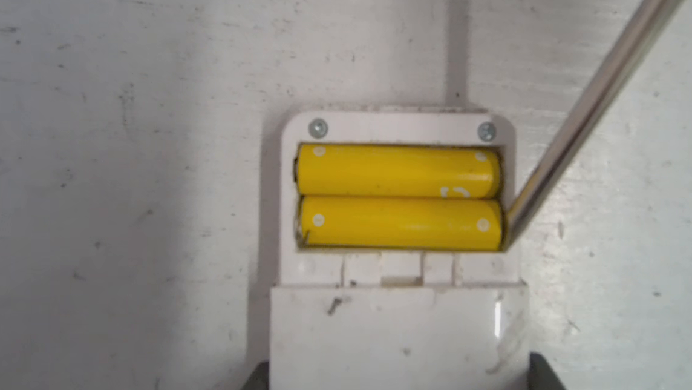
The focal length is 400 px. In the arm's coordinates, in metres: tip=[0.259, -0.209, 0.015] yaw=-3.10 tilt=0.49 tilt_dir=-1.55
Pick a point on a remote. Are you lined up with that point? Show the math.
Remote: at (394, 369)
Going straight down, the gripper lands at: (382, 385)
Error right in the image: about 0.002 m
Error up in the image: about 0.012 m
Image right, in the arm's axes = (cos(yaw), sin(yaw)) = (cos(-3.10), sin(-3.10)) = (-0.999, -0.042)
Image up, in the arm's axes = (-sin(yaw), cos(yaw)) = (0.042, -0.999)
Move = error right * image right + error up * image up = 0.002 * (-0.999, -0.042) + 0.012 * (0.042, -0.999) = (-0.001, -0.012) m
New position = tip + move = (0.259, -0.209) + (-0.001, -0.012) = (0.258, -0.221) m
Distance to move = sqrt((-0.001)^2 + (-0.012)^2) = 0.012 m
Lined up (within 0.02 m)? 0.012 < 0.02, so yes
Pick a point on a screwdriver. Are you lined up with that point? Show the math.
Screwdriver: at (640, 22)
Going straight down, the gripper lands at: (382, 385)
Error right in the image: about 0.038 m
Error up in the image: about 0.066 m
Image right, in the arm's axes = (cos(yaw), sin(yaw)) = (cos(-3.10), sin(-3.10)) = (-0.999, -0.042)
Image up, in the arm's axes = (-sin(yaw), cos(yaw)) = (0.042, -0.999)
Move = error right * image right + error up * image up = 0.038 * (-0.999, -0.042) + 0.066 * (0.042, -0.999) = (-0.035, -0.068) m
New position = tip + move = (0.259, -0.209) + (-0.035, -0.068) = (0.224, -0.277) m
Distance to move = sqrt((-0.035)^2 + (-0.068)^2) = 0.076 m
Lined up (within 0.02 m)? 0.076 >= 0.02, so no
